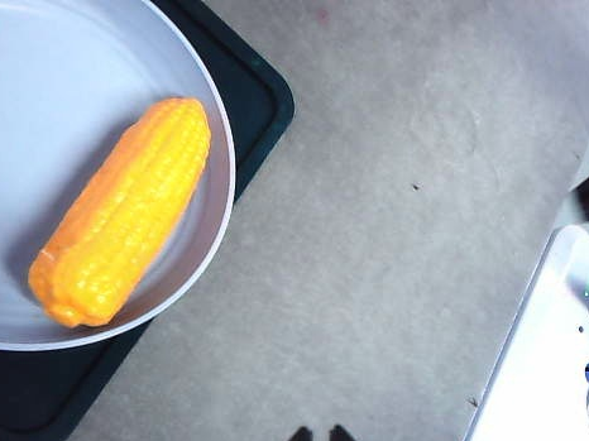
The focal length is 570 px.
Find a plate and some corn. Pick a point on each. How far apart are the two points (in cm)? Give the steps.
Plate: pixel (27, 87), depth ≈ 30.1 cm
Corn: pixel (103, 247), depth ≈ 26.4 cm
Offset across the image ≈ 10.2 cm
Depth offset = 30.1 − 26.4 = 3.7 cm
Total distance = √(offset across the image² + depth offset²) = √(10.2² + 3.7²) = 10.9 cm
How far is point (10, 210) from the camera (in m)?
0.290
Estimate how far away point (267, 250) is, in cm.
35.8
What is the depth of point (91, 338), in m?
0.278
